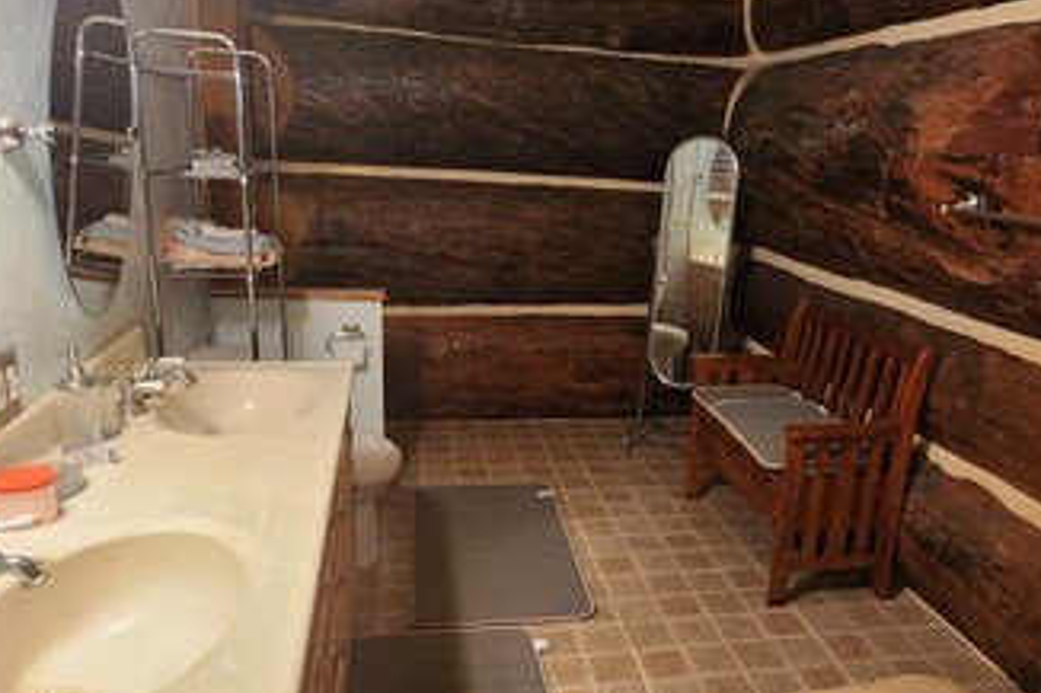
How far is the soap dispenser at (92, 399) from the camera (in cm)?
156.1
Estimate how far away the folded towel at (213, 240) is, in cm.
238.1
